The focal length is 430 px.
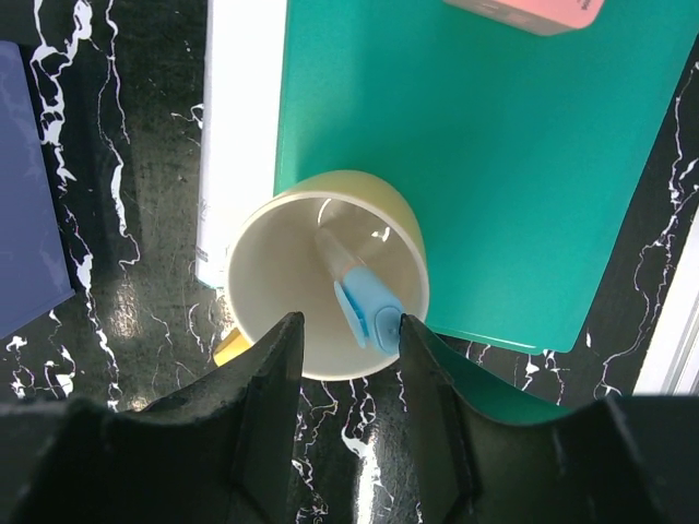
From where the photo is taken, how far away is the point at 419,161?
9.44 inches

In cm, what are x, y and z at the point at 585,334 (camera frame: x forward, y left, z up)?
(26.9, -14.7, -4.3)

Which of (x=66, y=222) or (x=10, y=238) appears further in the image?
(x=66, y=222)

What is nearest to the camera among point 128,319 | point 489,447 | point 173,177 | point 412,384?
point 489,447

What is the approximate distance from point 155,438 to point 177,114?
0.827ft

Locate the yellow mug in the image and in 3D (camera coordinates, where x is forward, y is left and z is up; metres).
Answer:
[273, 284], at (0.203, 0.038, -0.008)

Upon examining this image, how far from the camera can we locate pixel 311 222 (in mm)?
247

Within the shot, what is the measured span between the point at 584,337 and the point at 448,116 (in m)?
0.164

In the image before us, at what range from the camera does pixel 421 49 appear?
21.9cm

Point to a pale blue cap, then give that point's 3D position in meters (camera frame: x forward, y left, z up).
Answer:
[369, 311], at (0.145, -0.005, -0.015)

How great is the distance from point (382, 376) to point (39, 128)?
0.912 feet

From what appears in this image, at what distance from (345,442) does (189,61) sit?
0.281 metres

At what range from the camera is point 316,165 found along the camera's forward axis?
24.7 cm

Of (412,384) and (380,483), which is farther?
(380,483)

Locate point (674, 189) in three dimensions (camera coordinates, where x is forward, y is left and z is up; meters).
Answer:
(0.231, -0.175, 0.042)

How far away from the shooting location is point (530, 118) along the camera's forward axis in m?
0.225

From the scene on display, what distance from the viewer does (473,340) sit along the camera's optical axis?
0.279m

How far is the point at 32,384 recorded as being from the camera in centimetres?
35.4

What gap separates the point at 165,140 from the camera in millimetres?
262

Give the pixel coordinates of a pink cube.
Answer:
[524, 11]
